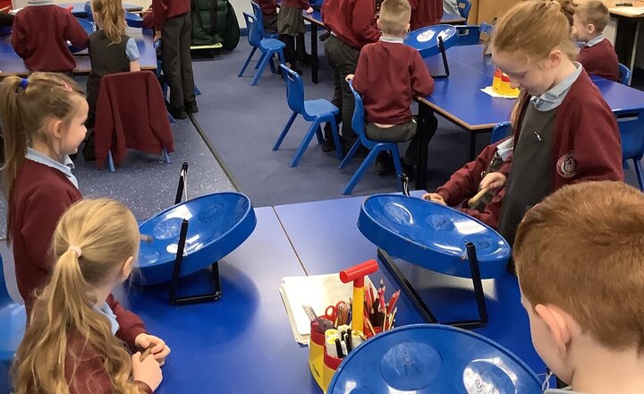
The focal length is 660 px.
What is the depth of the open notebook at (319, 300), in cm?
172.6
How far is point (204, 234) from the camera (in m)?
1.847
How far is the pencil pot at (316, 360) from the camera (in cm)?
143.5
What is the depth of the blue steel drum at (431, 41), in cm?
439.1
